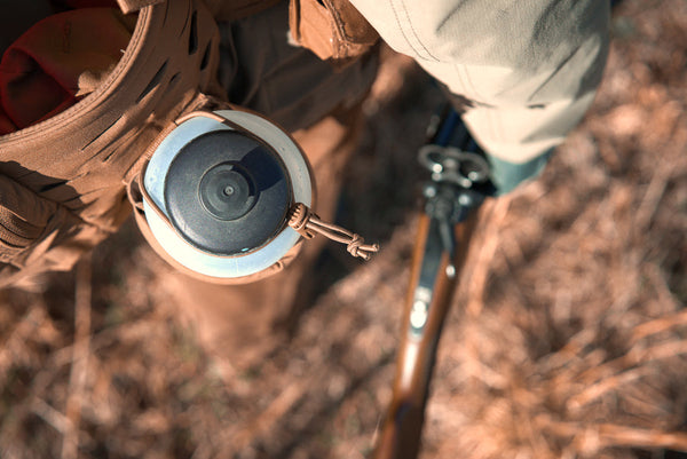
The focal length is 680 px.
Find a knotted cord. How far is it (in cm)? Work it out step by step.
Location: (329, 231)
Endpoints: (290, 213), (374, 252)
Size in pixels = √((374 − 290)² + (252 − 213)²) = 93 px
Real size ≈ 5.0 cm
Depth = focal length × real size ÷ size in pixels = 680 × 5.0 ÷ 93 = 36.6 cm
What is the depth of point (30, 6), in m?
0.397
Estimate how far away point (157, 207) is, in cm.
35.6
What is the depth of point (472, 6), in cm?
36.2
